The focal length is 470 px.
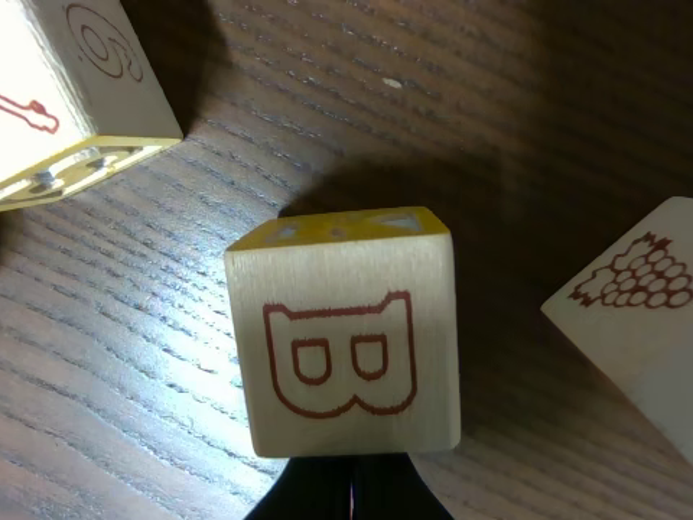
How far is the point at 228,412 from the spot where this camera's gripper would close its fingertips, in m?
0.025

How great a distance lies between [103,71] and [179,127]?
0.020 meters

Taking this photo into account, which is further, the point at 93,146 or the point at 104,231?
the point at 104,231

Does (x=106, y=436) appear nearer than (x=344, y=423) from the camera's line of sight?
No

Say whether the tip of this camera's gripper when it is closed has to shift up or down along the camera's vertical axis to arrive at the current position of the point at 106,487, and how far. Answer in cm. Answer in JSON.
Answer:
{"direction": "down", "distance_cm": 1.8}

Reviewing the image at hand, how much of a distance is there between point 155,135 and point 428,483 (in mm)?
87

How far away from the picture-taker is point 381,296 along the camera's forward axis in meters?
0.060

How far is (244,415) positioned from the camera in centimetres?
10.0

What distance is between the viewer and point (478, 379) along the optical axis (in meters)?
0.095

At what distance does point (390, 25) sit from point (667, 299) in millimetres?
61

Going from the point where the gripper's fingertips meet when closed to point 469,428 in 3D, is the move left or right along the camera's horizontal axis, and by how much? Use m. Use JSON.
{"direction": "right", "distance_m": 0.027}

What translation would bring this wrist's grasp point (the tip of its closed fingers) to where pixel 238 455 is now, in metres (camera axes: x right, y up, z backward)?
(-0.023, -0.008, -0.007)

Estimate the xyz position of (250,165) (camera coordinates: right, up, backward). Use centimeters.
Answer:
(-1.8, 1.8, -8.8)

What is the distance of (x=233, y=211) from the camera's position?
0.090 m

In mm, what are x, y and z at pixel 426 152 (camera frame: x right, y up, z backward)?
(15, 20, -85)

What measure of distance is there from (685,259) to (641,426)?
0.144 ft

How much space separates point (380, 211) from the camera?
83 millimetres

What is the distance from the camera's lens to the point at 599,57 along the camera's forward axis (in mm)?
80

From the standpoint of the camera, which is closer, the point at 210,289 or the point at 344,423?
the point at 344,423

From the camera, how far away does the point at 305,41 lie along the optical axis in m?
0.082

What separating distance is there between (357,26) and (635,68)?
0.048 m

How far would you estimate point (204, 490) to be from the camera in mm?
105

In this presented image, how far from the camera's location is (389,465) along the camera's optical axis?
0.064 meters

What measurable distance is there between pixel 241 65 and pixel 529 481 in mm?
101

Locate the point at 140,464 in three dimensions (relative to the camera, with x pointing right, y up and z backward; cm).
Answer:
(-4.6, -4.6, -10.4)
